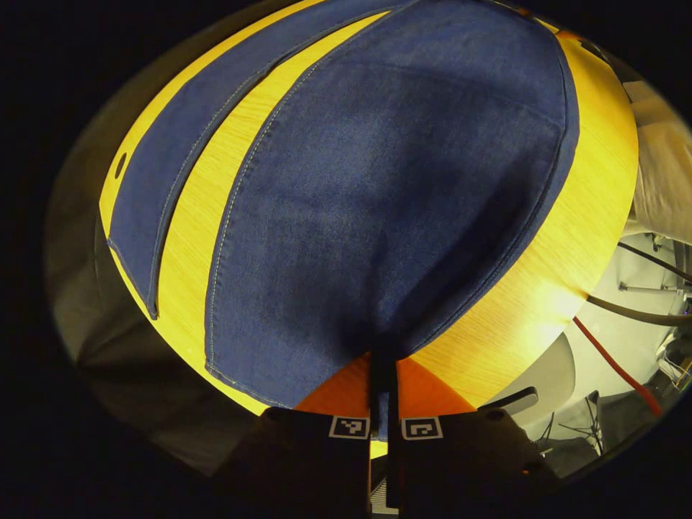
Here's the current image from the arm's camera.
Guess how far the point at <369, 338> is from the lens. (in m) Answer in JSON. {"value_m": 0.14}
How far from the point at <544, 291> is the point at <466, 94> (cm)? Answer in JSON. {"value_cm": 15}
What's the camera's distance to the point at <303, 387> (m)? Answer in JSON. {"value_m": 0.16}
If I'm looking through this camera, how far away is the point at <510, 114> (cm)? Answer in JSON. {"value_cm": 9}
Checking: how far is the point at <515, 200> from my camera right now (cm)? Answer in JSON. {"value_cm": 10}
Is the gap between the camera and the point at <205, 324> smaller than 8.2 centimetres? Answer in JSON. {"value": false}
